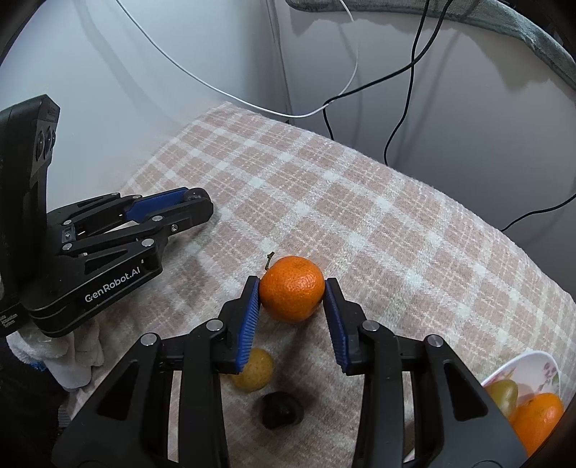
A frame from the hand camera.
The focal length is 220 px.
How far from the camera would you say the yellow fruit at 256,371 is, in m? 0.100 meters.
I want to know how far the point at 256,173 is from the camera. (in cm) 19.2 centimeters.
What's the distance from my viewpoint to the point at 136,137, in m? 0.214 meters.
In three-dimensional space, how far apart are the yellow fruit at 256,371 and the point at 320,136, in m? 0.206 meters.
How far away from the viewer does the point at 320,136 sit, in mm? 208 millimeters.
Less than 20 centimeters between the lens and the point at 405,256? Yes.
